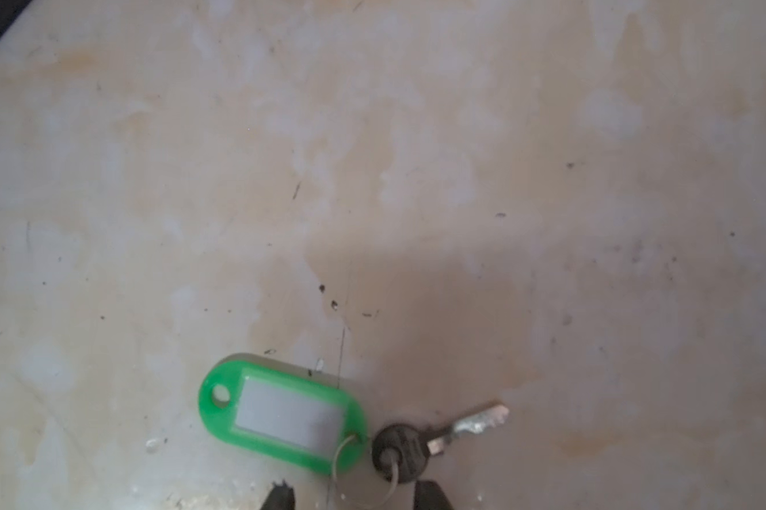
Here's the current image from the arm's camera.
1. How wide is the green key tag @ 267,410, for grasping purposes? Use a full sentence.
The width across the green key tag @ 267,410 works out to 0.022 m.
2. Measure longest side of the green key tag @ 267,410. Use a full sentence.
Measured along its longest side, the green key tag @ 267,410 is about 0.044 m.
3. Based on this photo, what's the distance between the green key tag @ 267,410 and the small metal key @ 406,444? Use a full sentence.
The estimated distance from the small metal key @ 406,444 to the green key tag @ 267,410 is 0.040 m.
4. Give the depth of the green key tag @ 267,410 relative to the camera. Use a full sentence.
Seen from the camera, the green key tag @ 267,410 lies at a depth of 0.110 m.
